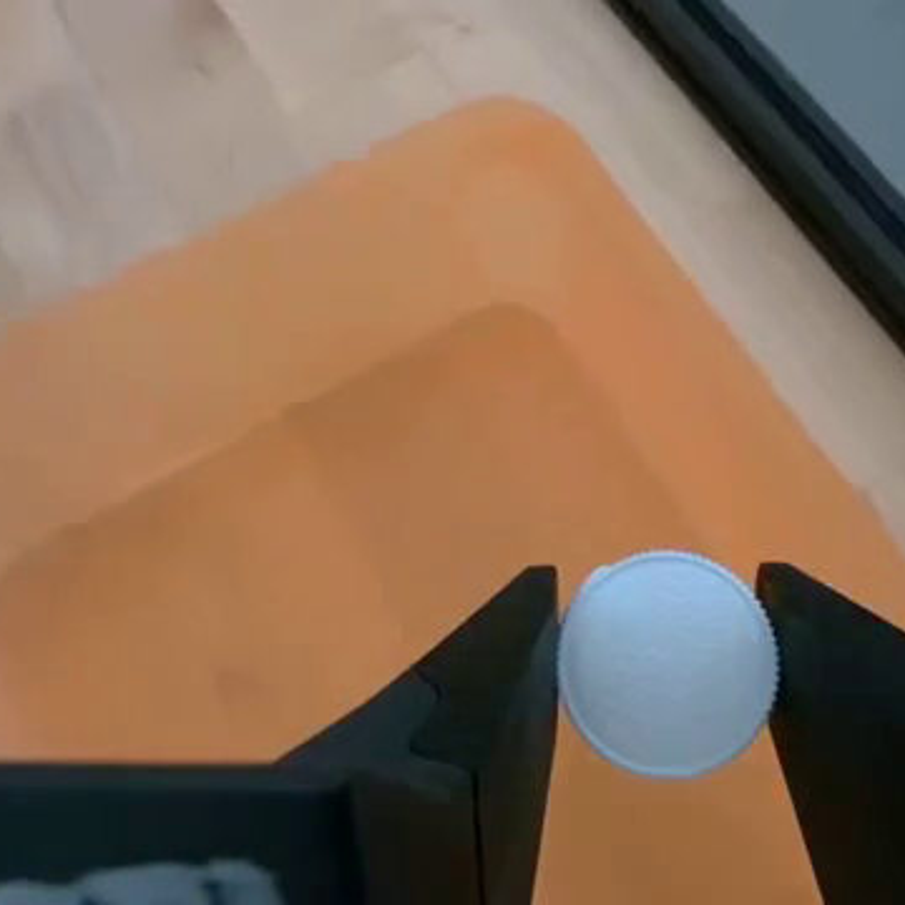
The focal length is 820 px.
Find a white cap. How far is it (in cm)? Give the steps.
Pixel: (667, 644)
Edges: (668, 551), (668, 778)
Size in pixels = 778 − 551 = 227 px
Physical size ≈ 2.5 cm
Depth = focal length × physical size ÷ size in pixels = 820 × 2.5 ÷ 227 = 9.0 cm
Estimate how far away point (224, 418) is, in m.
0.22
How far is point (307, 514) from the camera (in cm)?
21.1
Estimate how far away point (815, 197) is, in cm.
23.2
